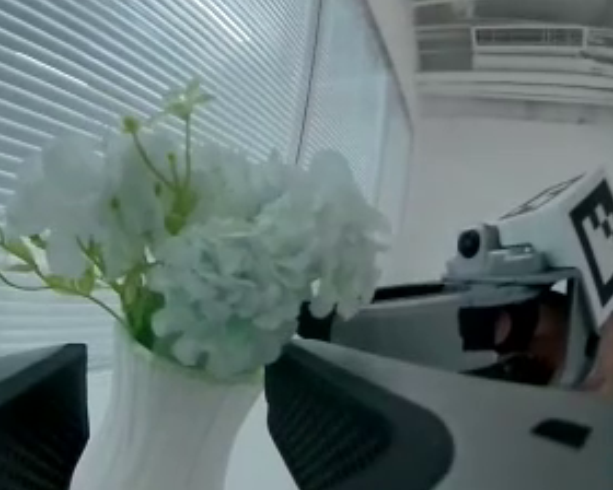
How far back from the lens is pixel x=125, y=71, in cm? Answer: 45.6 cm.
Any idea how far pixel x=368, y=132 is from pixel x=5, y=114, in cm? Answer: 176.8 cm.
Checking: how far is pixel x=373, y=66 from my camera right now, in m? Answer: 1.801 m.
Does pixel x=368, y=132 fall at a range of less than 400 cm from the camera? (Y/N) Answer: Y.
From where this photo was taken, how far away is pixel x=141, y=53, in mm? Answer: 475 mm.
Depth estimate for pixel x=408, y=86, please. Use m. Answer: 2.731 m.
